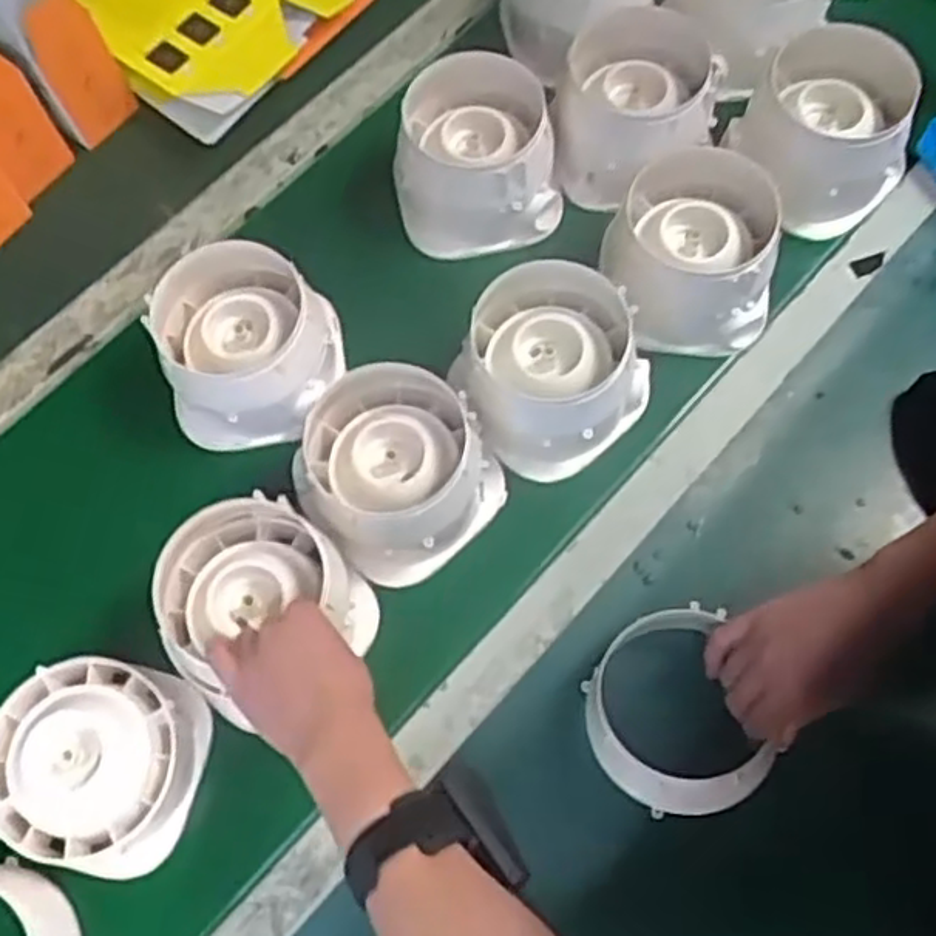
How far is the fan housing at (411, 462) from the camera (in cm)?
70.9
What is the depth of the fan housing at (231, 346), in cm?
75.5
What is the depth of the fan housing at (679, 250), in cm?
76.1
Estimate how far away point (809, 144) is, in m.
0.742
